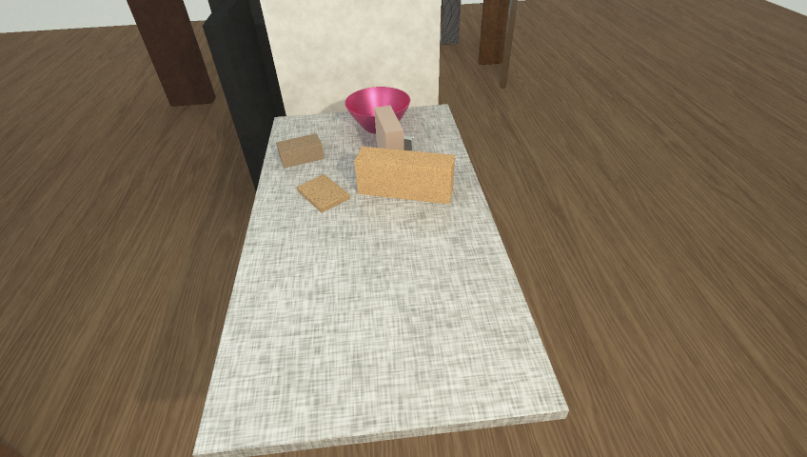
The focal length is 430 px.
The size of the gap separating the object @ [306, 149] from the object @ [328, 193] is 0.085 m.
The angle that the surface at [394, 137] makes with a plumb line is 0 deg.
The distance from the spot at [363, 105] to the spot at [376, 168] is 0.385 m.
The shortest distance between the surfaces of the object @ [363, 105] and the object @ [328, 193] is 0.200 m.
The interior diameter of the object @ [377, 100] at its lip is 0.175 m.
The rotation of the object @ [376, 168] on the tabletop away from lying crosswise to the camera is 12 deg.
